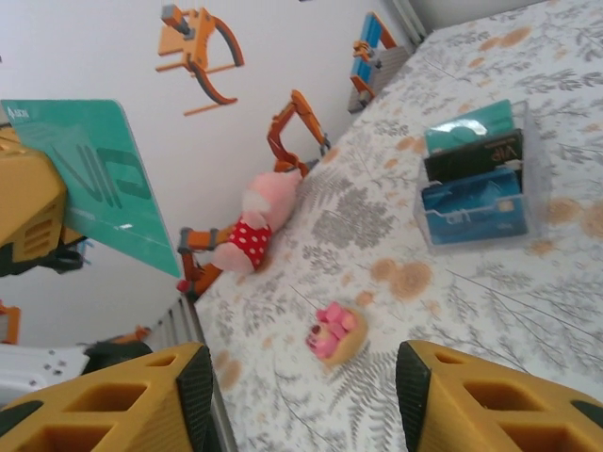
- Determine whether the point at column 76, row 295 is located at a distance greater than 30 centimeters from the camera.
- Yes.
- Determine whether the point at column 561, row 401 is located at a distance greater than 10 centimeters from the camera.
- No.
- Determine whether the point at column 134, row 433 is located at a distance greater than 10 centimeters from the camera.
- No.
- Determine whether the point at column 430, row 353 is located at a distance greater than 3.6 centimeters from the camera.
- Yes.
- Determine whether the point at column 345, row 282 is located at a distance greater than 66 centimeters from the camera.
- No.
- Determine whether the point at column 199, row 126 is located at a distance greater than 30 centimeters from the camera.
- Yes.
